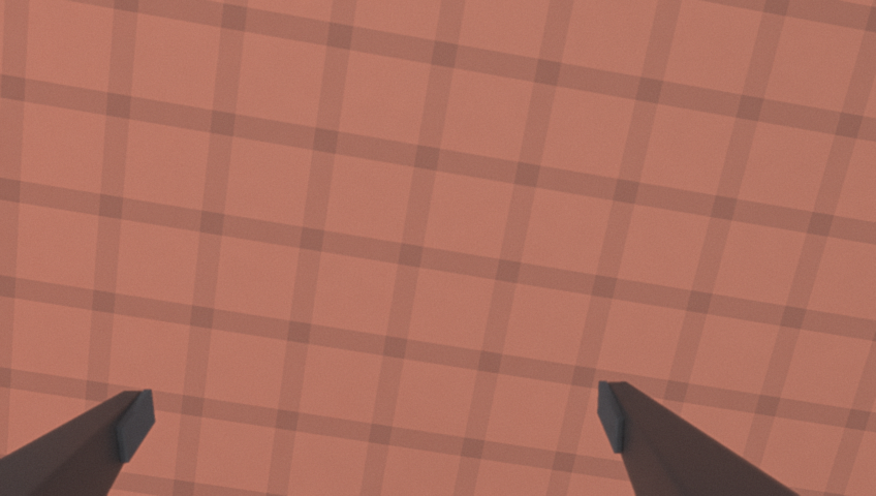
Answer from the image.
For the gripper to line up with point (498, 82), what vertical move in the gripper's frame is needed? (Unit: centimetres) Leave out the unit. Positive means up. +4.9
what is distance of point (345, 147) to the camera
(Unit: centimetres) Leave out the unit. 20.9
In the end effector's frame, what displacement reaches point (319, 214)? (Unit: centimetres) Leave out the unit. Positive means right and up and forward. -1.8, +1.6, +7.3
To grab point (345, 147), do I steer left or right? left
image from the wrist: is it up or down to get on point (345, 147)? up
